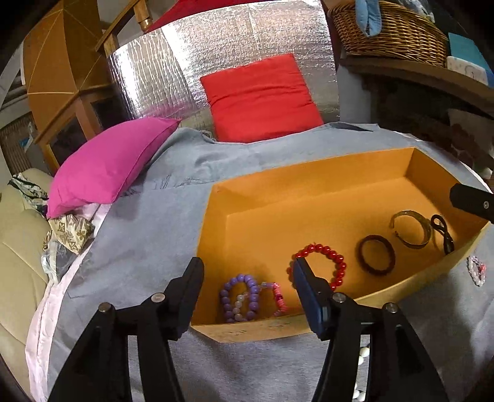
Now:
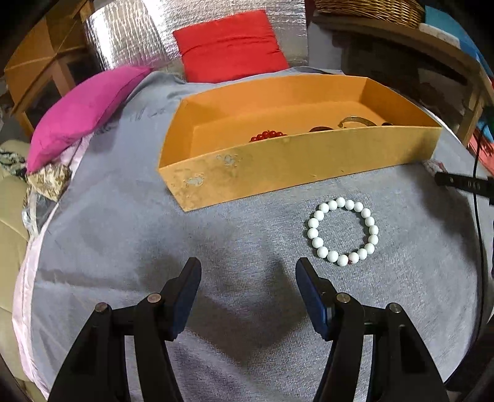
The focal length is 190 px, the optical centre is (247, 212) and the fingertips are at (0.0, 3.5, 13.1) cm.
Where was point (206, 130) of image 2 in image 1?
[242, 224]
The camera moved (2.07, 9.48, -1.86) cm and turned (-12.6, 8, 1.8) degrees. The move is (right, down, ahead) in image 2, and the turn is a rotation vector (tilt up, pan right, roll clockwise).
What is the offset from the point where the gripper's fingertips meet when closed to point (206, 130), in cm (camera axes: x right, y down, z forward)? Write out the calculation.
Match in image 1: (242, 224)
Lens distortion: too large to triangulate
Depth by eye ≈ 29.2 cm
Right of the camera ≈ -6.8 cm
Down from the camera ≈ -13.7 cm
From the fingertips = (right, down, depth) − fingertips = (-6.8, -13.7, 29.2) − (0.0, 3.5, 13.1) = (-6.8, -17.2, 16.1) cm
Would closing now pinch that exact spot? no
